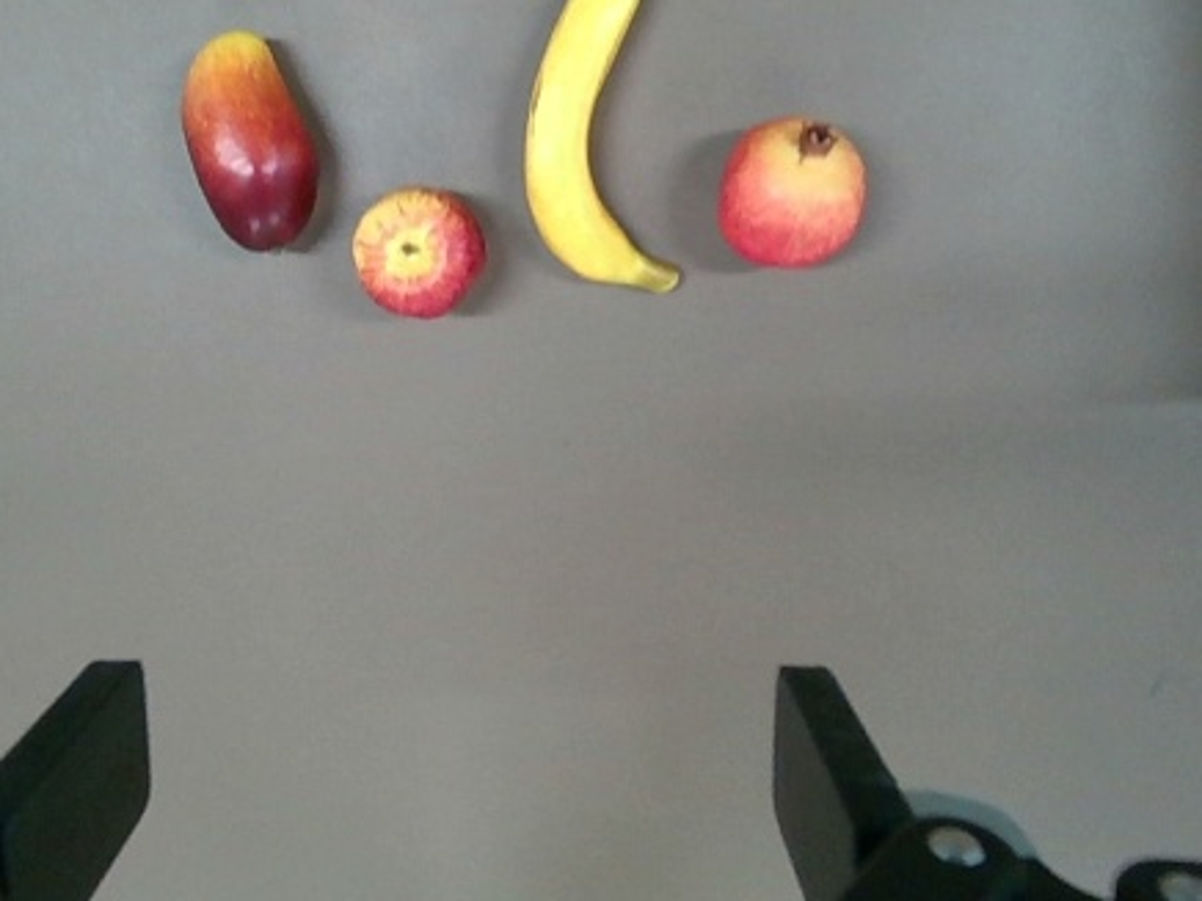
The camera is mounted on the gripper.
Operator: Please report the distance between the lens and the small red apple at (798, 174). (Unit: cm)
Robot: It's about 53.5 cm away.
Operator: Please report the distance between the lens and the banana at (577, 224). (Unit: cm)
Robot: It's about 58.5 cm away.
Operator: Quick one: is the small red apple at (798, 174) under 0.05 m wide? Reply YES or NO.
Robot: NO
